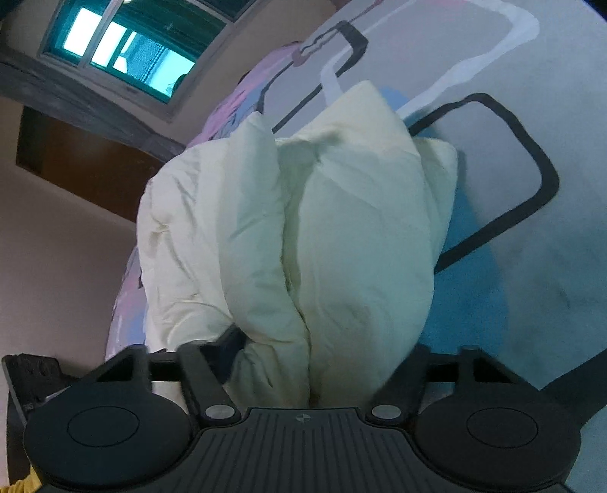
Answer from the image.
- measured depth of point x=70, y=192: 2.045 m
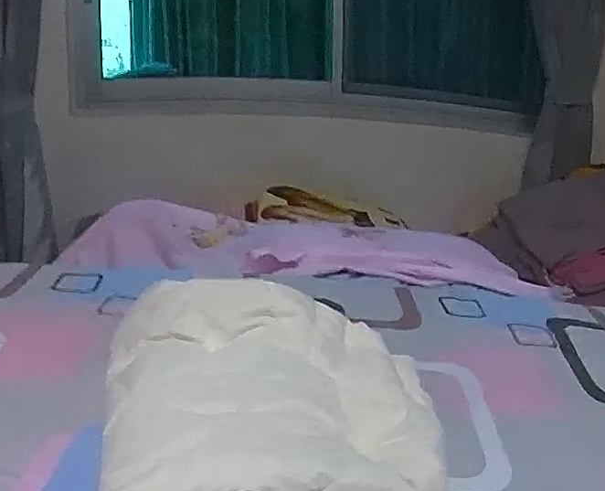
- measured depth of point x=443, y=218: 2.365 m
